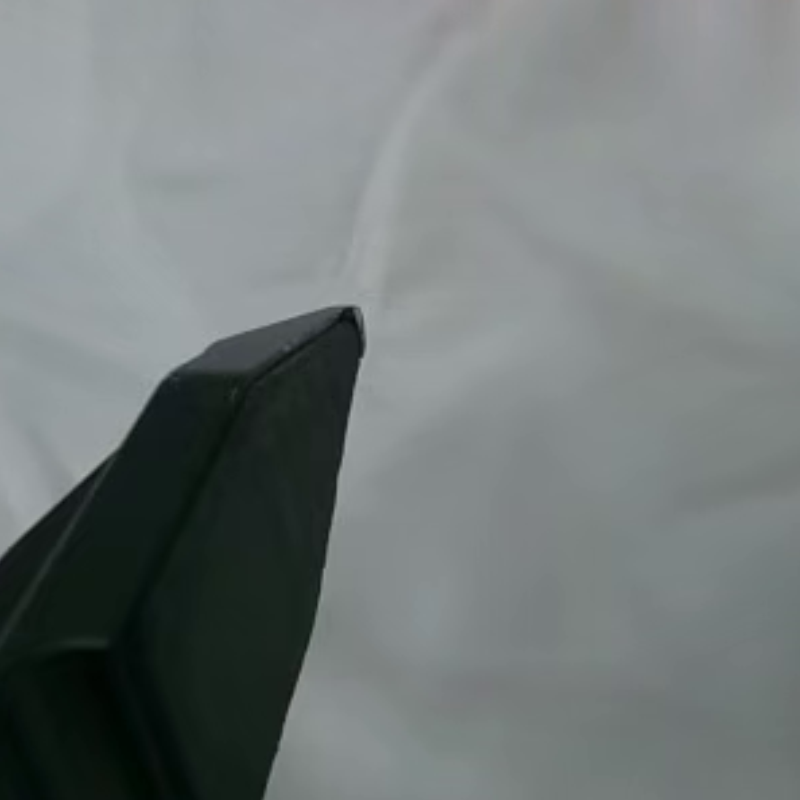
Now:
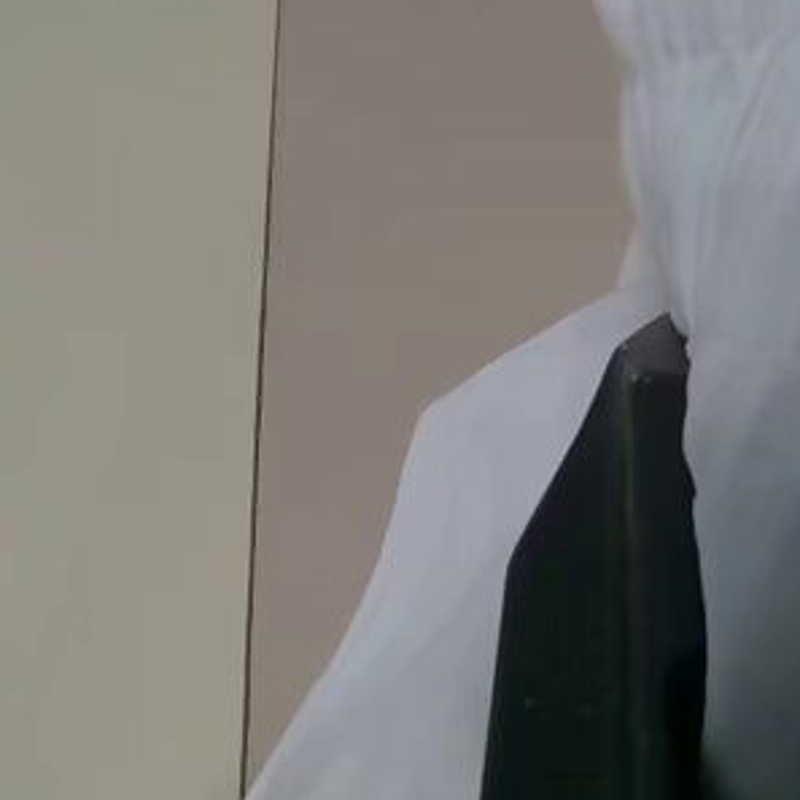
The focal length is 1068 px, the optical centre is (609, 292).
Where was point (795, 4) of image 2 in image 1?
moved
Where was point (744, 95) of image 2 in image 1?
moved
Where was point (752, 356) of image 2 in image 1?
moved
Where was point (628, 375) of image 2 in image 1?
on the gripper
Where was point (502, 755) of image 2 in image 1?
on the gripper
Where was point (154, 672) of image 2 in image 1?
out of view
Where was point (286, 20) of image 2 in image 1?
out of view
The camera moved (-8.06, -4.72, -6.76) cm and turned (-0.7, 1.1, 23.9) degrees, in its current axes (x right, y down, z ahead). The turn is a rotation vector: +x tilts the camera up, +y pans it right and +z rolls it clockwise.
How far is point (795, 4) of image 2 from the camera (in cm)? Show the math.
In image 1: it moved, so can't triangulate
Depth by eye ≈ 7.1 cm
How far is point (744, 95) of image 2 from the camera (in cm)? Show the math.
In image 1: it moved, so can't triangulate
Depth by eye ≈ 7.0 cm
